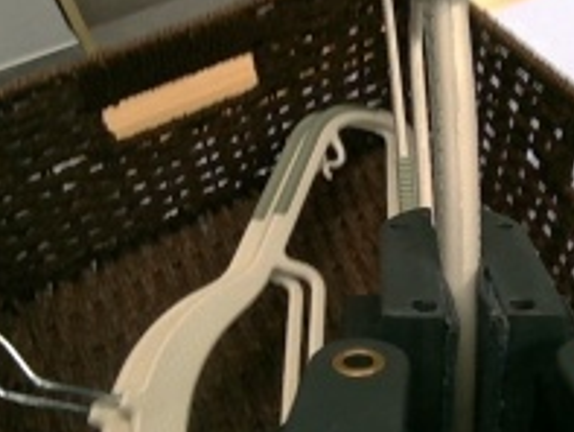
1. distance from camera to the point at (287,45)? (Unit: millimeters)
333 millimeters
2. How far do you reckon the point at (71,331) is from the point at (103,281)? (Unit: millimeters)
31 millimeters
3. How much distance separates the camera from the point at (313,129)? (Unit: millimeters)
347 millimeters
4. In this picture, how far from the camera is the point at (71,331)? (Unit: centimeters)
34.5 centimeters
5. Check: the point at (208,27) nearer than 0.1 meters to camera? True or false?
False
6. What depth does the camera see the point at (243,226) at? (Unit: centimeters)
36.9 centimeters
